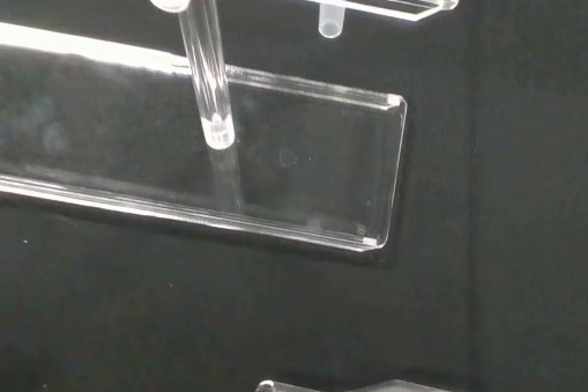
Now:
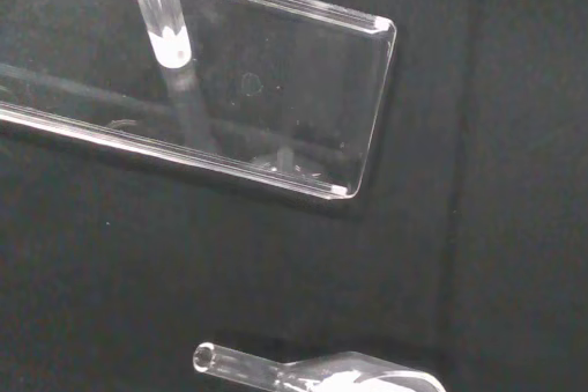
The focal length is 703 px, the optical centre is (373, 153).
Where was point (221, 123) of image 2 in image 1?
[263, 192]
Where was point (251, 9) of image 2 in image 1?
[282, 97]
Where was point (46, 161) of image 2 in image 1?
[116, 235]
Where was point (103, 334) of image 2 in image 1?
[173, 381]
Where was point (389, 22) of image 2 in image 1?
[400, 98]
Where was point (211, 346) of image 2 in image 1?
[271, 383]
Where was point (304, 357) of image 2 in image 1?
[352, 388]
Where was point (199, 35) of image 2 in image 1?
[240, 120]
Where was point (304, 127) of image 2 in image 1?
[334, 191]
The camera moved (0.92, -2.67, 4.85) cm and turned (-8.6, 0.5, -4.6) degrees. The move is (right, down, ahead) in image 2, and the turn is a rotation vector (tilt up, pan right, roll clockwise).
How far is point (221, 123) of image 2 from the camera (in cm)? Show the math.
In image 1: (263, 192)
Lens distortion: small
Corrected for the turn = (263, 192) rotated by (8.6, -0.5, 4.6) degrees = (258, 77)
Shift in y = 77 − 123 = -46 px
Pixels from centre = 77 − 153 = -76 px
Depth = (focal length × move down − pixels from centre × move ahead) / shift = (703 × (-2.67) − (-76) × 4.85) / (-46) = (-1877.01 − (-368.6)) / (-46) = -1508.41 / (-46) = 32.8 cm
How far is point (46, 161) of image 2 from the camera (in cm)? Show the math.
In image 1: (116, 235)
Lens distortion: small
Corrected for the turn = (116, 235) rotated by (8.6, -0.5, 4.6) degrees = (109, 108)
Shift in x = 109 − 46 = 63 px
Pixels from centre = 109 − 373 = -264 px
Depth = (focal length × move right − pixels from centre × move ahead) / shift = (703 × 0.92 − (-264) × 4.85) / 63 = (646.76 − (-1280.4)) / 63 = 1927.16 / 63 = 30.6 cm
